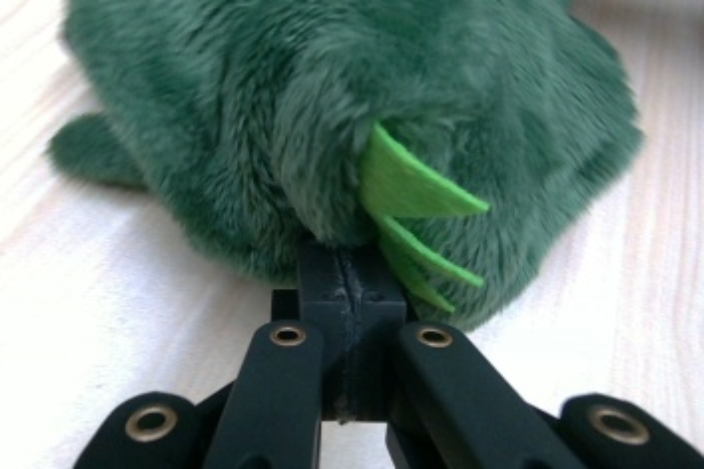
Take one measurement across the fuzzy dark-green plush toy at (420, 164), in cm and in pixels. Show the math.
Physical size ≈ 15.8 cm
Edge pixels: (56, 164), (627, 164)
Size in pixels = 627 - 56 = 571 px
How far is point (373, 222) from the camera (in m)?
0.089
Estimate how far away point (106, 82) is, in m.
0.094
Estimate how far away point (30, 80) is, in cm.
15.5
